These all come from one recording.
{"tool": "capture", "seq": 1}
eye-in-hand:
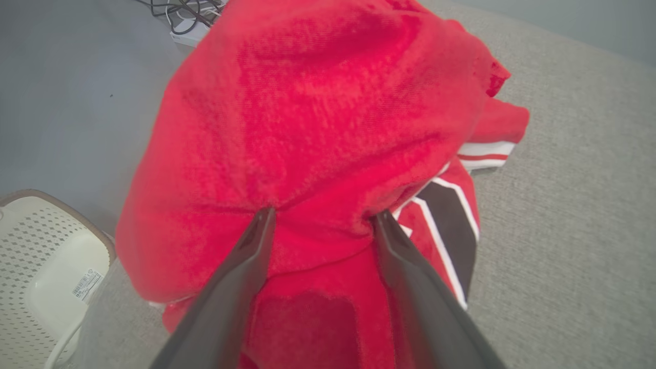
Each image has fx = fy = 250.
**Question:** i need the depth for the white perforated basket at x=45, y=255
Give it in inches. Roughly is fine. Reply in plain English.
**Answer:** About 16 inches from the camera.

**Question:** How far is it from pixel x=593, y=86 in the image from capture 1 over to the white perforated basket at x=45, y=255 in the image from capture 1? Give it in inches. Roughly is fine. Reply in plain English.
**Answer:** I'd say 31 inches.

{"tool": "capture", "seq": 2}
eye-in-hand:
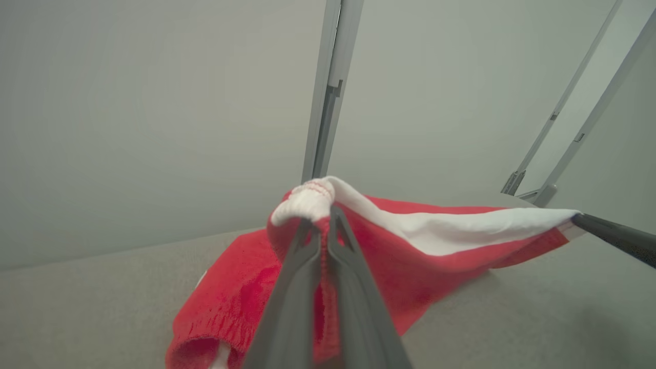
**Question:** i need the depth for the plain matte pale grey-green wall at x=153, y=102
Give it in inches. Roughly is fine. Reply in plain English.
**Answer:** It's 15 inches away.

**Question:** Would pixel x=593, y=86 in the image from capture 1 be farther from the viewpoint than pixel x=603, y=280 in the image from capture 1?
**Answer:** yes

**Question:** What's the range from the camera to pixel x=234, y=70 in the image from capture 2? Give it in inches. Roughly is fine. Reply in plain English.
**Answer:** Maybe 16 inches.

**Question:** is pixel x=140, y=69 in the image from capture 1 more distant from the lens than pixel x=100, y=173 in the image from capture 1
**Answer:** yes

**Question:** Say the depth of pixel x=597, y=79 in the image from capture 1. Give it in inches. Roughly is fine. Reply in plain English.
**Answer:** 8 inches from the camera.

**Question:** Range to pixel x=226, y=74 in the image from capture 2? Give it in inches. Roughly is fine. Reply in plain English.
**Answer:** Maybe 16 inches.

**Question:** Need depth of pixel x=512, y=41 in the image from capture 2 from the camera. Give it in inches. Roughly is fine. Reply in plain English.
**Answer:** Approximately 27 inches.

